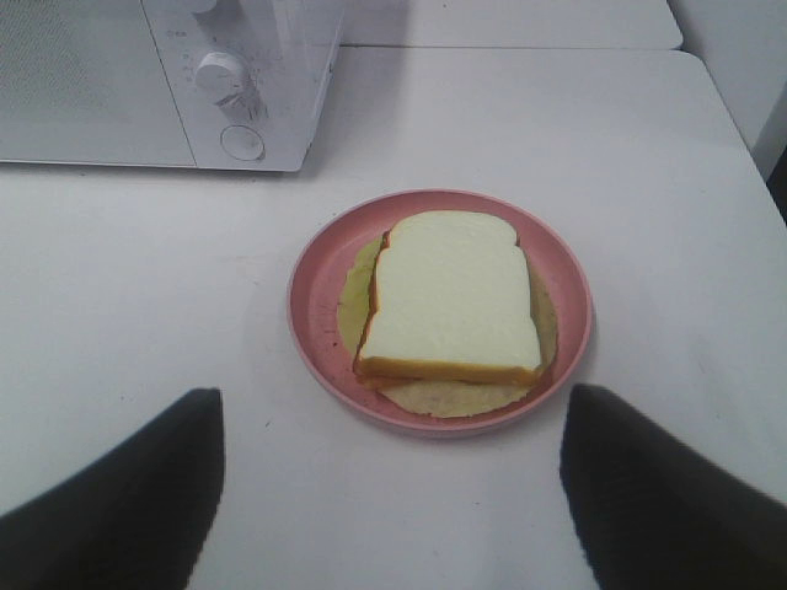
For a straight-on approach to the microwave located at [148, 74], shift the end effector 18.0 centimeters left and 4.4 centimeters up.
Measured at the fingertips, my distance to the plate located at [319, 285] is 34.1 centimeters.
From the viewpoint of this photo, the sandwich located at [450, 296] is 39.7 centimeters away.
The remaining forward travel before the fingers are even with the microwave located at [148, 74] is 40.2 centimeters.
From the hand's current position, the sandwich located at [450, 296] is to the right.
